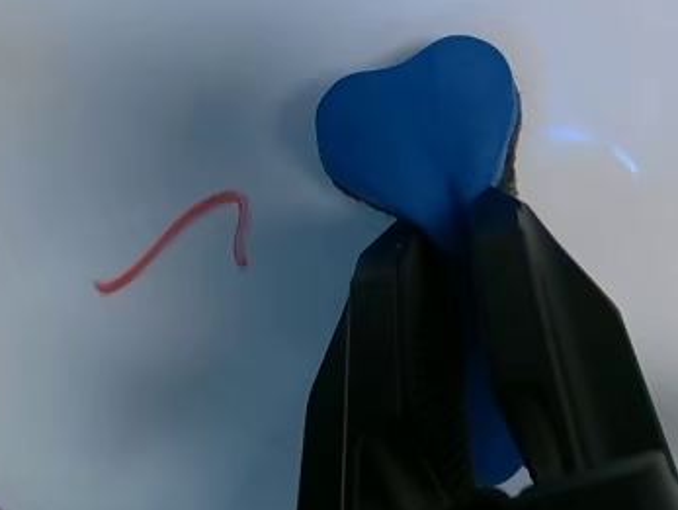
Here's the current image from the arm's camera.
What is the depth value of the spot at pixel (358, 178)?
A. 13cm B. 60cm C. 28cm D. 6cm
A.
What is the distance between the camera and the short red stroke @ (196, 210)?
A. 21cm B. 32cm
A.
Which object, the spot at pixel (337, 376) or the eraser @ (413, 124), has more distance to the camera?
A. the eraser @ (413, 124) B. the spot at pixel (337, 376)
A.
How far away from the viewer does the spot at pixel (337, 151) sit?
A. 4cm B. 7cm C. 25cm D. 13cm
D.
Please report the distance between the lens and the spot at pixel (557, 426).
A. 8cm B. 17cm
A.
